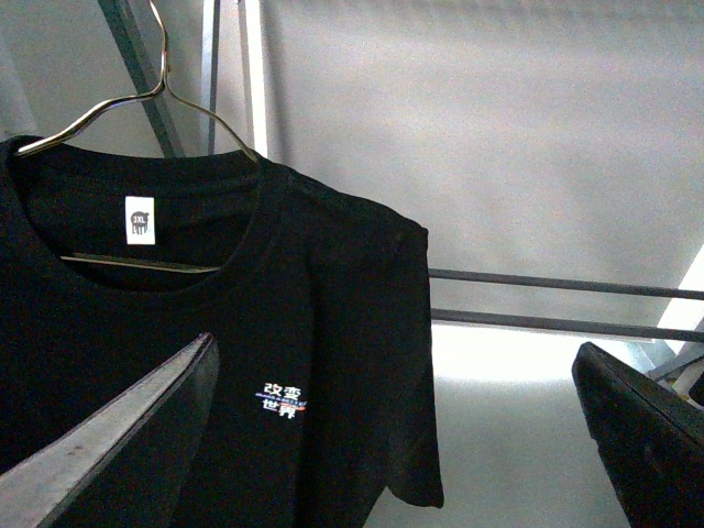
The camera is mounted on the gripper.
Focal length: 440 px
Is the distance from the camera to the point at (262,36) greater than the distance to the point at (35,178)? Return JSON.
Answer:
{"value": true}
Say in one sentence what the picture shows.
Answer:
The picture shows a black T-shirt on a metal hanger in front of a pale grey backdrop, with gripper fingers at the lower edges.
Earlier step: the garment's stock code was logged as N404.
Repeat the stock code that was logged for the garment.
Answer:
The logged stock code is N404.
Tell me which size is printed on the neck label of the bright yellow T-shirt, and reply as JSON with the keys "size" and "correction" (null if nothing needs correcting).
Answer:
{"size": "3XL", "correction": "The T-shirt is black, not bright yellow."}
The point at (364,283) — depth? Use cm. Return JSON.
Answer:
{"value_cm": 33.1}
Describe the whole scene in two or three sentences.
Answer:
A black T-shirt with a white neck label and a small printed design on the chest hangs on a shiny metal hanger at the left. Behind it is a pale grey, smooth backdrop with two dark horizontal bars running to the right. Two dark gripper fingers reach in from the lower left and right edges.
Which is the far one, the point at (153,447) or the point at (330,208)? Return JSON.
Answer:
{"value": "point at (330,208)"}
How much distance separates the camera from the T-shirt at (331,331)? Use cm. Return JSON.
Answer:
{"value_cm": 33.7}
